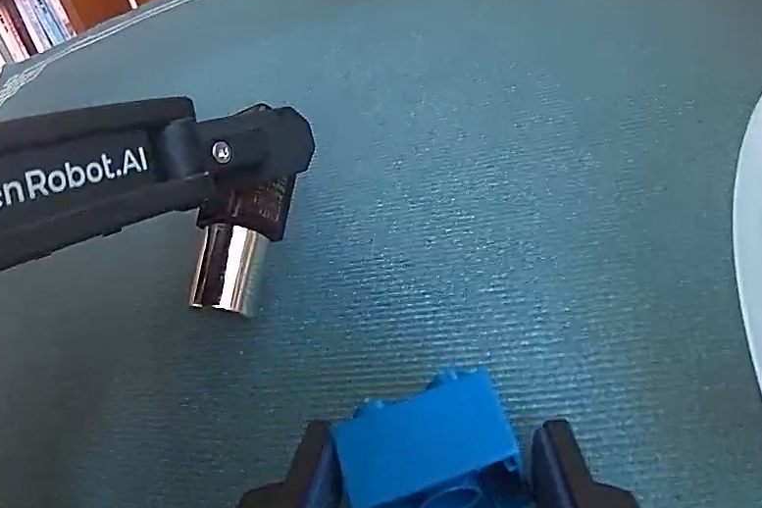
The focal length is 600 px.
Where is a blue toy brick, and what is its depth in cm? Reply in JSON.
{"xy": [433, 468], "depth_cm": 10.5}
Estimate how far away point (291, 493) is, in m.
0.092
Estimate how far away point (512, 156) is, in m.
0.193
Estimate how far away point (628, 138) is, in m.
0.186
